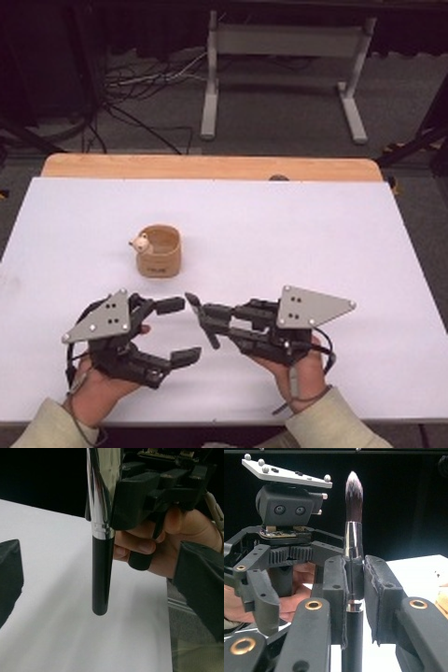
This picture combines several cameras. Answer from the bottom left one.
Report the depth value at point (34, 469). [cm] Around 96.3 cm.
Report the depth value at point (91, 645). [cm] Around 21.7 cm.
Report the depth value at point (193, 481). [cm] Around 13.8 cm.
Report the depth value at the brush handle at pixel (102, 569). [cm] Around 11.8 cm.
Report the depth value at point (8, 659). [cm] Around 18.2 cm.
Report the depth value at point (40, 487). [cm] Around 99.0 cm.
